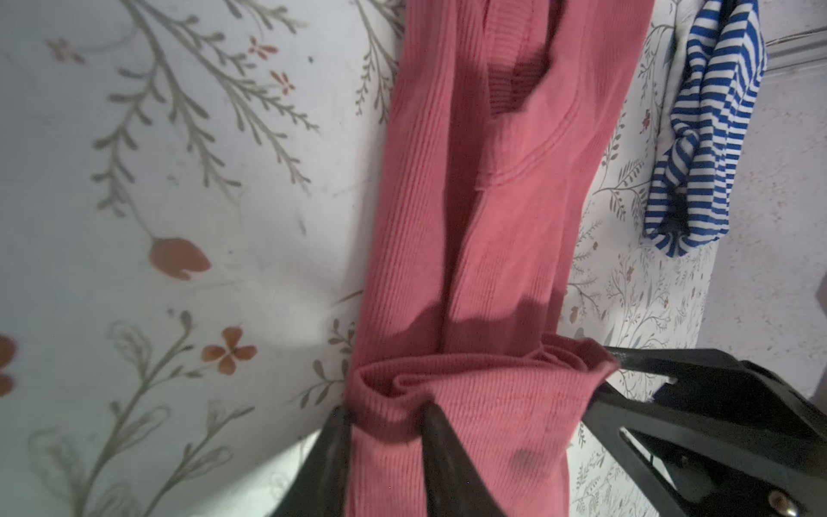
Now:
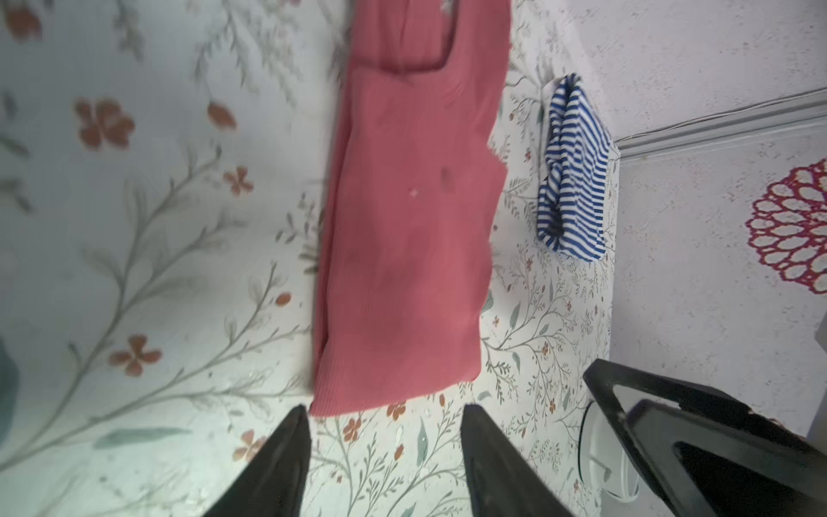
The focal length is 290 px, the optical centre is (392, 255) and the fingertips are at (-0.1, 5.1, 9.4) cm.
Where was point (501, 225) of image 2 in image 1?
[601, 239]
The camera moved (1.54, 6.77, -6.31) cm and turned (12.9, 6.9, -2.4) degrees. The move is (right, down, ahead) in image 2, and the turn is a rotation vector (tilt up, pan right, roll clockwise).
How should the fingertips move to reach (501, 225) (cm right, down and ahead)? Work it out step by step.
Match in image 1: (601, 239)
Lens distortion: small
Corrected for the turn = (601, 239) rotated by (-12.9, -6.9, 2.4) degrees = (554, 311)
Parallax in y = 311 - 225 = 86 px
Pixels from centre = 311 - 255 = 56 px
Depth = (focal length · move down - pixels from centre · move ahead) / parallax = (290 · 6.77 - 56 · (-6.31)) / 86 = (1963.3 - (-353.36)) / 86 = 2316.66 / 86 = 26.9 cm
Right of the camera ≈ 10.1 cm
Down from the camera ≈ -2.6 cm
Offset = (right, down, depth) - fingertips = (10.1, -2.6, 26.9) - (-0.1, 5.1, 9.4) = (10.2, -7.7, 17.5) cm
Between the fingers? no
